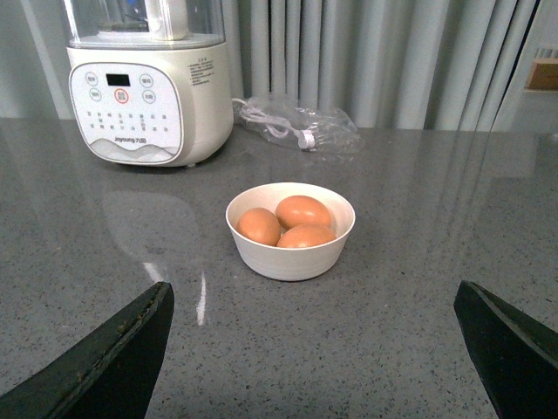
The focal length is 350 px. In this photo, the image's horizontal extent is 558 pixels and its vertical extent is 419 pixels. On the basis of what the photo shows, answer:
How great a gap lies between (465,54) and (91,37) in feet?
2.020

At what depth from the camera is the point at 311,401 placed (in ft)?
0.712

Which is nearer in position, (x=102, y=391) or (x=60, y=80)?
(x=102, y=391)

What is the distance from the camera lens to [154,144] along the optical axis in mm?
463

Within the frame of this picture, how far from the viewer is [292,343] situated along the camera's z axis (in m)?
0.253

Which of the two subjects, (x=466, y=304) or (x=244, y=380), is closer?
(x=466, y=304)

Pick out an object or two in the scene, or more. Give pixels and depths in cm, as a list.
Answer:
- round white bowl (291, 254): 27.7 cm

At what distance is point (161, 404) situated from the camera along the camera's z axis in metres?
0.214

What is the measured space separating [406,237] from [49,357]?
333 millimetres

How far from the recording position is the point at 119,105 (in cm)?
44.2

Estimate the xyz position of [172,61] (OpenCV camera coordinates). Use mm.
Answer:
(-132, -186, 422)

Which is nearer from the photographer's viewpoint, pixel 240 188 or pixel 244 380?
pixel 244 380

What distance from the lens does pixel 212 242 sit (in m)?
0.359

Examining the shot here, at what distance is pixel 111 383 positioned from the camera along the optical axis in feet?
0.228

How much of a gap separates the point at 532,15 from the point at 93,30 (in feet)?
2.276

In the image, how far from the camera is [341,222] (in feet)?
1.097

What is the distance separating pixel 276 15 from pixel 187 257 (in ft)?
1.604

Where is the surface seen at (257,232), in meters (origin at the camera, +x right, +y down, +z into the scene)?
(-0.020, 0.017, 0.307)
